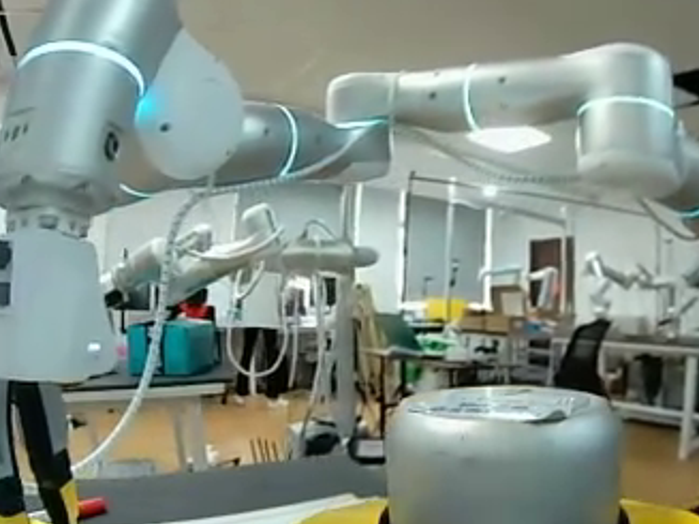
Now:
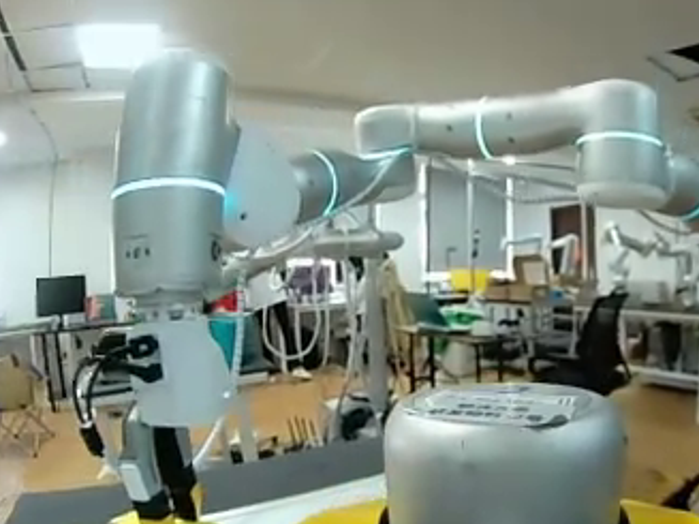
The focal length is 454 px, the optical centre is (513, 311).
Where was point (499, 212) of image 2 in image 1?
[477, 244]
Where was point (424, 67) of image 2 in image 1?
hidden
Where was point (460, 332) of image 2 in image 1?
[434, 357]
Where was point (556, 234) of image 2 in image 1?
[535, 266]
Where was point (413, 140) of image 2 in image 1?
[390, 110]
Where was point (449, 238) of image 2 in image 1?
[427, 268]
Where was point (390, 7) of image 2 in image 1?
[379, 19]
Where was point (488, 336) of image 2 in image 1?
[463, 362]
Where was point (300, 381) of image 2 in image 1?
[267, 407]
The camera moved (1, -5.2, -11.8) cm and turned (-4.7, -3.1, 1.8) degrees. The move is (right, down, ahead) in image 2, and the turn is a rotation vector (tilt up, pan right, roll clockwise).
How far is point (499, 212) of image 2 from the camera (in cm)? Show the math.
Same point in image 1: (477, 244)
Lens distortion: small
With the camera's turn undone = (477, 244) rotated by (4.7, 3.1, -1.8) degrees = (499, 206)
Parallax in y = 206 - 212 = -6 px, too small to triangulate
Depth by eye ≈ 520.0 cm
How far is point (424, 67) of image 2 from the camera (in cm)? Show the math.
Same point in image 1: hidden, so can't triangulate
Depth by eye ≈ 310.5 cm
